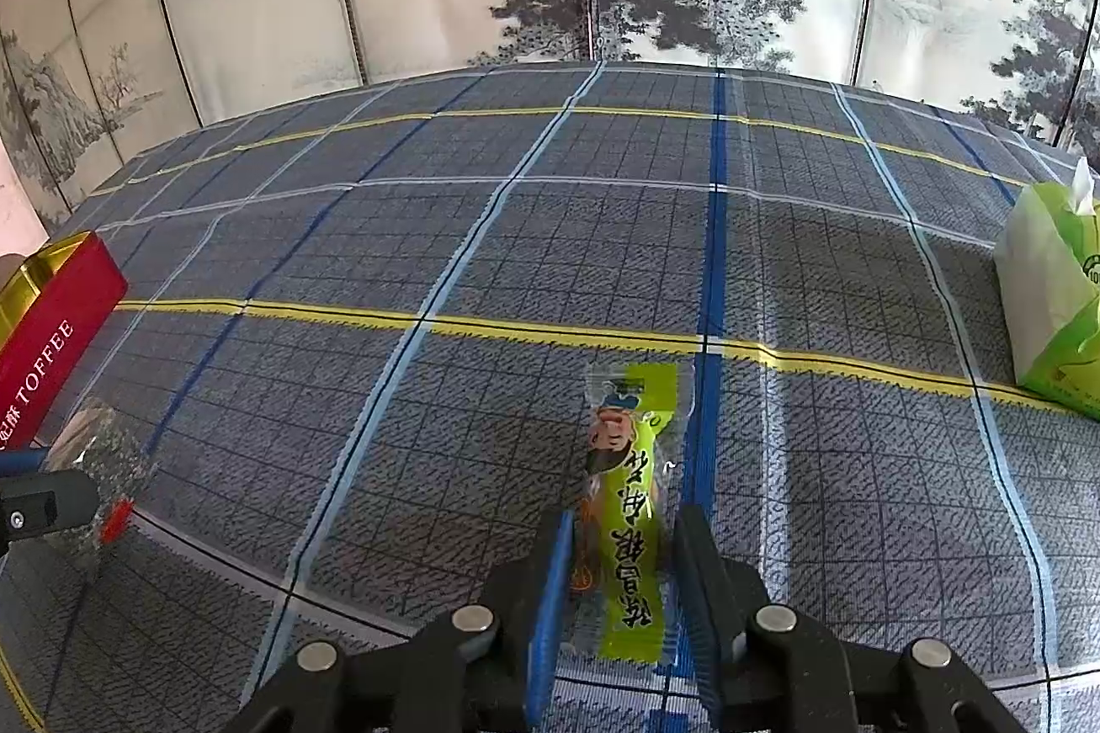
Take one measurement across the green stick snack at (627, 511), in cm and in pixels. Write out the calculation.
True size ≈ 1.9 cm
Endpoints: (581, 509), (663, 513)
Size in the image = √((663 − 581)² + (513 − 509)²) = 82 px
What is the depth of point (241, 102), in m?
0.82
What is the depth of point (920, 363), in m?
0.16
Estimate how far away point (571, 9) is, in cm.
70.4
